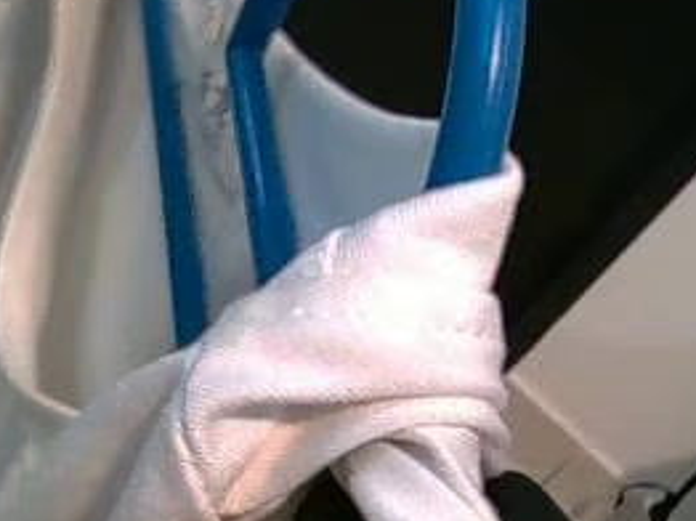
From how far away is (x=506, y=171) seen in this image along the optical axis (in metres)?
0.093

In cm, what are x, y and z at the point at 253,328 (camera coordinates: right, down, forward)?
(-0.7, 0.5, 8.4)

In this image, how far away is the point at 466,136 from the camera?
9.2 centimetres

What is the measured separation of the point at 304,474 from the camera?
0.267 feet

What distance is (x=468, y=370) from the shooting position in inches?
3.27

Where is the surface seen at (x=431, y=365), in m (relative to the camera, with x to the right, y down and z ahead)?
(0.006, 0.008, 0.081)

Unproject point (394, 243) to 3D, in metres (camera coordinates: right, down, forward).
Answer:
(0.004, -0.001, 0.085)

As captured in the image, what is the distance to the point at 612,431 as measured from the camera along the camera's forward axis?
1.270 meters

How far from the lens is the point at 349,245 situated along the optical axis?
88 millimetres

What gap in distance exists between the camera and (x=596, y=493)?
4.269ft

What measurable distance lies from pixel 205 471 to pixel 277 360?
0.034 feet

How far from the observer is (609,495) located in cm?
129.5

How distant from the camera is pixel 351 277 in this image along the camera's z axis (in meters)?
0.084
